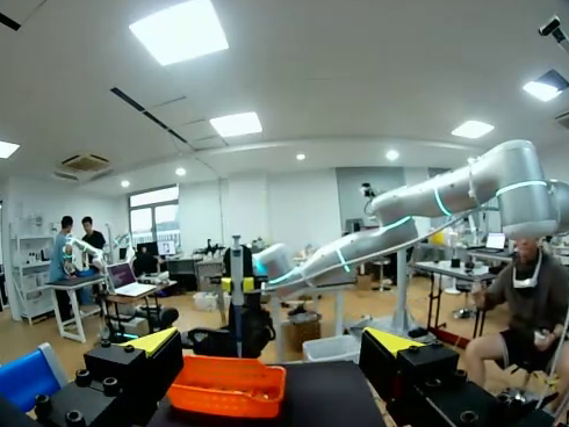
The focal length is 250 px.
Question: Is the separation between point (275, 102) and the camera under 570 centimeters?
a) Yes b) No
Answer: a)

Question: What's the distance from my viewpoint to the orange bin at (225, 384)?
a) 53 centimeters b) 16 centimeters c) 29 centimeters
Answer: a)

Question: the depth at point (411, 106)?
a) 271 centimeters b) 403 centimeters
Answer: a)

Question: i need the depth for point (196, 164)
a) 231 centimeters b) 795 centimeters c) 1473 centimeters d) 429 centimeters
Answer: d)

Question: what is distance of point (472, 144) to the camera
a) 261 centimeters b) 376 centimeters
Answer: b)

